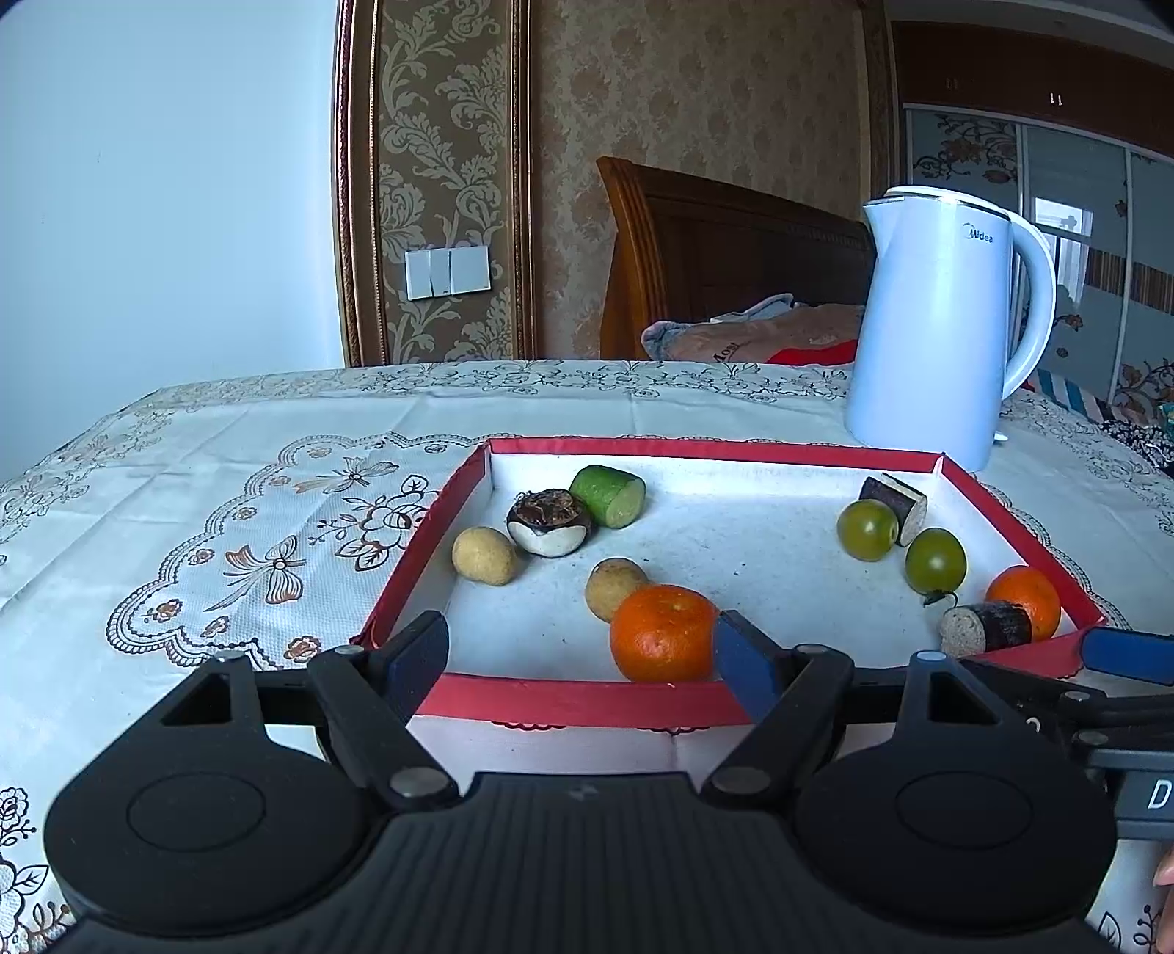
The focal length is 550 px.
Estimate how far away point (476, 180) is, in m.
0.926
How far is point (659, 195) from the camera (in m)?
1.213
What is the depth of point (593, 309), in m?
1.291
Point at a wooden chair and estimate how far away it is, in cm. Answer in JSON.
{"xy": [704, 271], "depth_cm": 134.0}
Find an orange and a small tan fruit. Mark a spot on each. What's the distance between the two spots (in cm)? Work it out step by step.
Orange: pixel (665, 632), depth: about 18.9 cm
Small tan fruit: pixel (614, 585), depth: about 22.5 cm
Difference across the image: about 1.9 cm
Depth difference = 22.5 - 18.9 = 3.6 cm
Straight-line distance = sqrt(difference across the image^2 + depth difference^2) = sqrt(1.9^2 + 3.6^2) = 4.1 cm
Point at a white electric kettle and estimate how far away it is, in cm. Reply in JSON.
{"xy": [943, 329], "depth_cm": 36.1}
